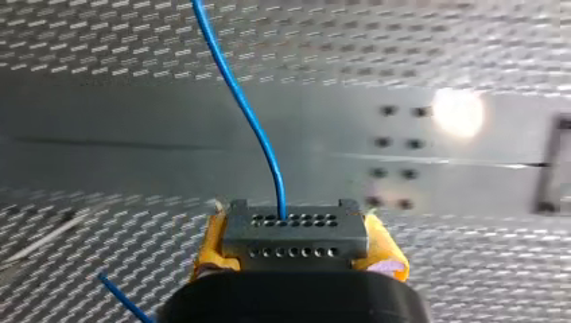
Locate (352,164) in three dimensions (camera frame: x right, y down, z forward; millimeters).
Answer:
(64, -8, 401)

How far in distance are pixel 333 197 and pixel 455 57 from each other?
173mm

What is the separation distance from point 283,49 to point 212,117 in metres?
0.095

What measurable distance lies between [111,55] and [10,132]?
0.435ft

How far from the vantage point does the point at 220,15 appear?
37.4 cm

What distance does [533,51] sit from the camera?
37.0 cm

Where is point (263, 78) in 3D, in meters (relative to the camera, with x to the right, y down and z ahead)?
(-0.023, -0.090, 0.385)

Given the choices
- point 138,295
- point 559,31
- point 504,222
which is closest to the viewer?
point 559,31

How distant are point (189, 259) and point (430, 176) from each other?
0.261 m

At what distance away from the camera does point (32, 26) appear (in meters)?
0.383

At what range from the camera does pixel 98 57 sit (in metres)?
0.387

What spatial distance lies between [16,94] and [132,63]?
0.398 ft

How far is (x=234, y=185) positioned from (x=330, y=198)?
0.098 meters

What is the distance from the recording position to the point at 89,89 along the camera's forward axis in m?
0.394

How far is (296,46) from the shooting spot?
377 millimetres

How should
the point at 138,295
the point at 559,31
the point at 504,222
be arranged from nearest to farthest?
the point at 559,31, the point at 504,222, the point at 138,295

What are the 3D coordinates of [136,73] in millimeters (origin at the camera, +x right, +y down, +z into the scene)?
(-144, -95, 389)

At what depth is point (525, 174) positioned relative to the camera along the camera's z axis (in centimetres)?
39.6

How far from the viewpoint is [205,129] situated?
398 millimetres

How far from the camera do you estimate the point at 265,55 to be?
38.0cm

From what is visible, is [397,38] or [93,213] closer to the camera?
[397,38]

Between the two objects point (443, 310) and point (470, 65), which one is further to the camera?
point (443, 310)

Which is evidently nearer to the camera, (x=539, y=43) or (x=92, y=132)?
(x=539, y=43)
